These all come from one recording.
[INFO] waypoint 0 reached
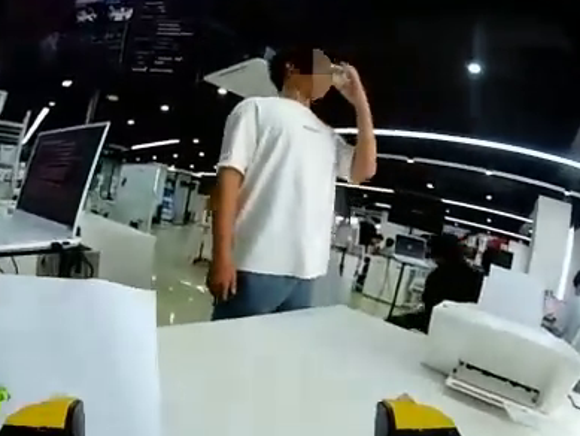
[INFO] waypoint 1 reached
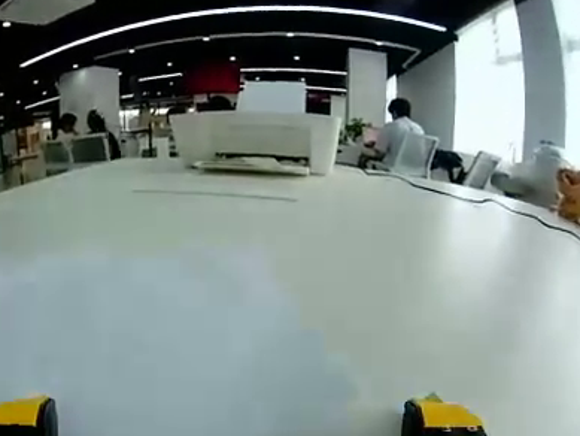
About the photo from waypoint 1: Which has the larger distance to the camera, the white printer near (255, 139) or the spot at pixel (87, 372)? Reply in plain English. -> The white printer near (255, 139), I'd say.
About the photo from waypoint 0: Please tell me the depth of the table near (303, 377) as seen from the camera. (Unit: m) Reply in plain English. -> Looks like 0.488m.
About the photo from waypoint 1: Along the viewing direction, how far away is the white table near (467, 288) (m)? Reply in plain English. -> Approximately 0.232m.
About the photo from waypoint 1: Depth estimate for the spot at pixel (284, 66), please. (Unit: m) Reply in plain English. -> Looks like 5.895m.
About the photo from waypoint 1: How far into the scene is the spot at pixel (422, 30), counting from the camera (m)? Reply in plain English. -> About 3.906m from the camera.
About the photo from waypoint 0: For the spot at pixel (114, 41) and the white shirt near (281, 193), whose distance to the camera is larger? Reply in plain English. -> I think the white shirt near (281, 193).
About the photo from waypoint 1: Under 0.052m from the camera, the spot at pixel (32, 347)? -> no
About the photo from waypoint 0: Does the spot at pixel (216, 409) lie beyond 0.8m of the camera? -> no
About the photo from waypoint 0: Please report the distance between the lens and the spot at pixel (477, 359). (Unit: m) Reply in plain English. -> It's about 0.573m away.
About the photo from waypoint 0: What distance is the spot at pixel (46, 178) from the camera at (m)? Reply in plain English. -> Somewhere near 0.562m.
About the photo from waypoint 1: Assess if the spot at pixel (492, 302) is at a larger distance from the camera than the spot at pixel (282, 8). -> no
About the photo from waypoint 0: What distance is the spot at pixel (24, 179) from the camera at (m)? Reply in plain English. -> Roughly 0.610m from the viewpoint.
